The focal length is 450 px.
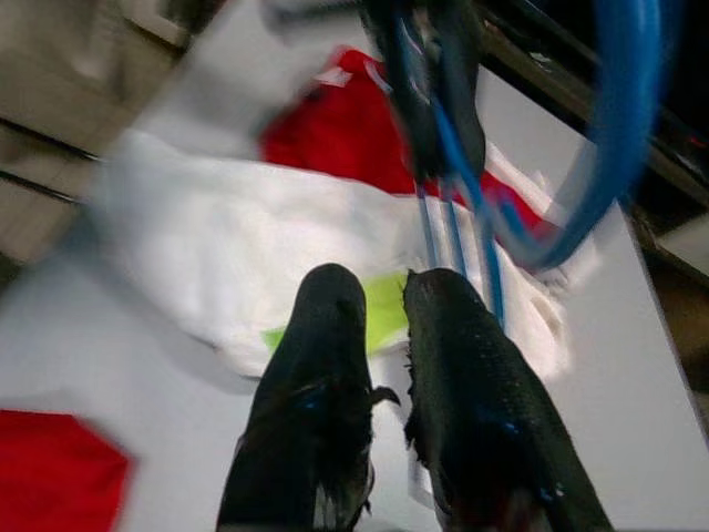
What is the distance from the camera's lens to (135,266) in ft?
0.869

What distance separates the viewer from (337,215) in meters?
0.353

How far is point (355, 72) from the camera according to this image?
1.415 feet

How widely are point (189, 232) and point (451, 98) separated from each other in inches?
7.77

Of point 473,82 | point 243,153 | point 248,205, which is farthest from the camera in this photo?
point 243,153

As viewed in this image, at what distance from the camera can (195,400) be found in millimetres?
266

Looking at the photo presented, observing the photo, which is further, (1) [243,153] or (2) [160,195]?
(1) [243,153]

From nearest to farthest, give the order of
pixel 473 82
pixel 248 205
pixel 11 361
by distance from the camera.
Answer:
pixel 473 82, pixel 11 361, pixel 248 205

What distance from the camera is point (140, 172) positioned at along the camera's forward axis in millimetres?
280

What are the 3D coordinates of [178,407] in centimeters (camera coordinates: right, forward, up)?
(-10.3, 26.0, -8.5)

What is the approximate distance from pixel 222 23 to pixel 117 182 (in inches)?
11.05

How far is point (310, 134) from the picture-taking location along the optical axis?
38.3 centimetres

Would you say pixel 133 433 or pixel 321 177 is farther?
pixel 321 177

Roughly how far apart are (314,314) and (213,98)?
38.9 cm

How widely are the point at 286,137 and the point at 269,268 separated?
0.141m

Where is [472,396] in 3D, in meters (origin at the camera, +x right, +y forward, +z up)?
(0.016, 0.061, -0.019)

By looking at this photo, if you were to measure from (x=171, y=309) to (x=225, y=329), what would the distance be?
3.3 centimetres

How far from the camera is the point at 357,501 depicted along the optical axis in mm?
68

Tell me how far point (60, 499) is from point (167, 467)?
0.052 m

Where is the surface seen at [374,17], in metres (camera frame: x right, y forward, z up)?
(0.007, 0.157, 0.087)

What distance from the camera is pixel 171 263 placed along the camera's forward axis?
0.272 meters

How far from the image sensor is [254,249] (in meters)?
0.303

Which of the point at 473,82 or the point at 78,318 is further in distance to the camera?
the point at 78,318
